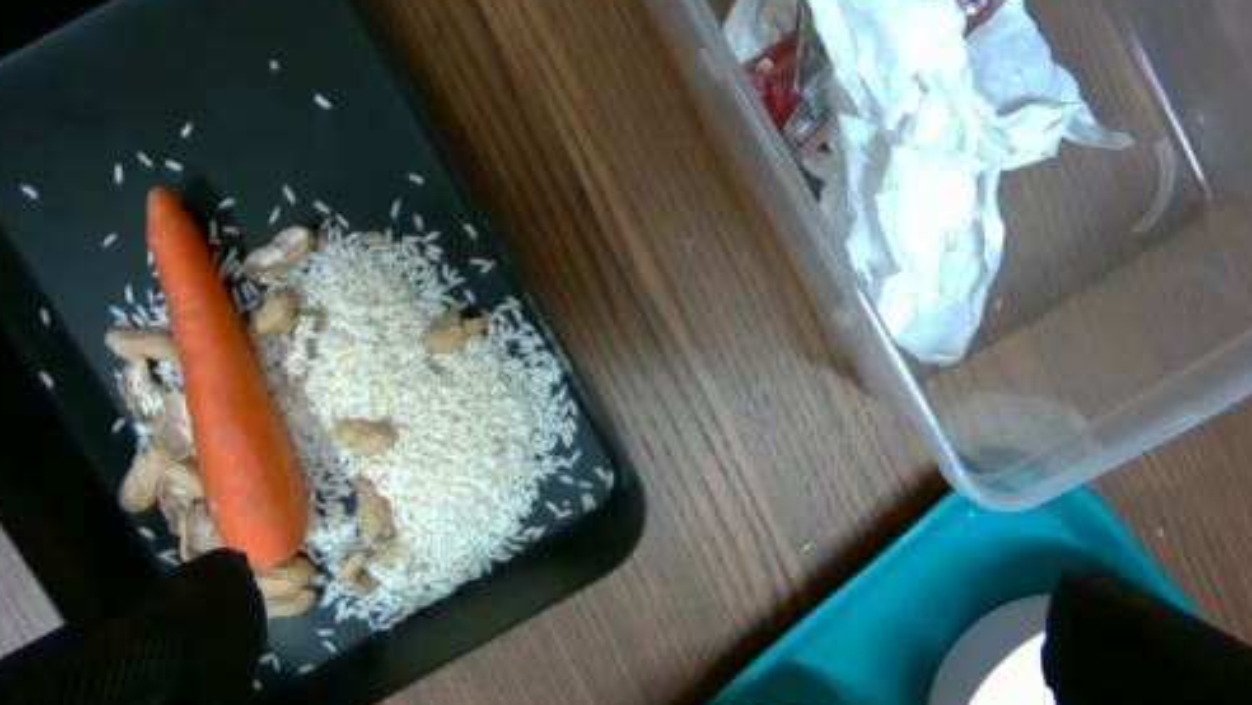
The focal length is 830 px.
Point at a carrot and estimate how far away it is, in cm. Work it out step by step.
Pixel: (255, 489)
Opposite edges: (170, 192), (277, 564)
Size in the image = sqrt((277 - 170)^2 + (564 - 192)^2) = 387 px
Real size: about 13.4 cm
Depth = focal length * real size / size in the image = 830 * 13.4 / 387 = 28.7 cm
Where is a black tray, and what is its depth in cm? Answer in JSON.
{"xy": [39, 64], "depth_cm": 28.9}
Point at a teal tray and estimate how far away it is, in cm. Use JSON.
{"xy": [848, 670], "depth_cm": 32.8}
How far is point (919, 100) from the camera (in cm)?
24.5
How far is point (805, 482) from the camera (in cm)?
32.3
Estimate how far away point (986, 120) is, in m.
0.270
